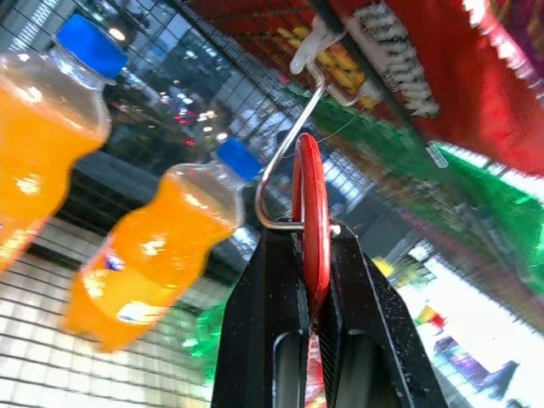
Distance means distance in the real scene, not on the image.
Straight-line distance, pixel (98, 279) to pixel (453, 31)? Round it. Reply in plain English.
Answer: Pixel (98, 279) and pixel (453, 31) are 24 cm apart.
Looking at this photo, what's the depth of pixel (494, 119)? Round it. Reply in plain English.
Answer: The z-distance from the camera to pixel (494, 119) is 8 cm.
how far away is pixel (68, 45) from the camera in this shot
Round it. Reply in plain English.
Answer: The depth of pixel (68, 45) is 16 cm.
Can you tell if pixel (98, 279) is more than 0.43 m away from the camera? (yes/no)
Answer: No.
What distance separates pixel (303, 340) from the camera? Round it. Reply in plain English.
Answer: From the viewpoint of this photo, pixel (303, 340) is 6 cm away.
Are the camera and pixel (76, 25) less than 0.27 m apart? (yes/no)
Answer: Yes.
